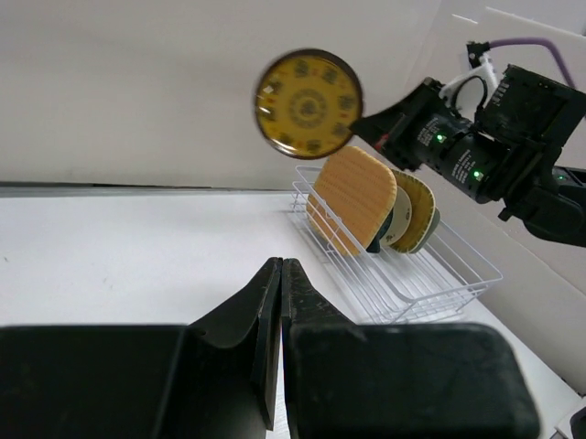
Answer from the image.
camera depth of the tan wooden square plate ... 70.9 centimetres
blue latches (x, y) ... Not in frame
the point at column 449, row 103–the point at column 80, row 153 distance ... 62.9 centimetres
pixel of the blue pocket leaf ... Not visible
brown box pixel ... Not in the image
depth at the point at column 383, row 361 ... 3.2 centimetres
